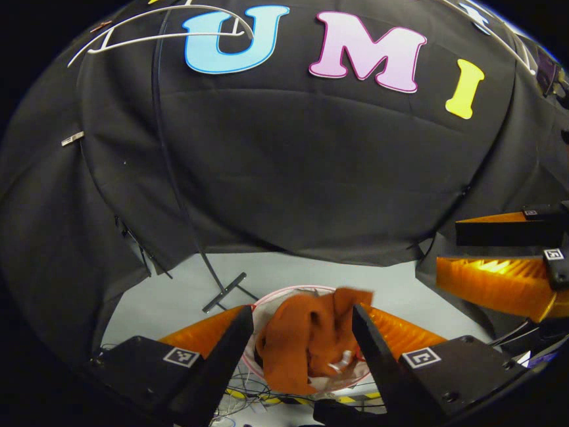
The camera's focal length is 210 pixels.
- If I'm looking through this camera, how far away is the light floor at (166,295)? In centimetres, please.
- 104.3 cm
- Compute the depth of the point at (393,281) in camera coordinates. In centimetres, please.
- 98.3 cm
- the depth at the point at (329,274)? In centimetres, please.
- 108.4 cm
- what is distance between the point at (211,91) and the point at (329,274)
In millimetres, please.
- 1087 mm
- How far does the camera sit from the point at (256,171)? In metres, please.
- 0.740 m
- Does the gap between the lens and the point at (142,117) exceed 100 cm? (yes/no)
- No
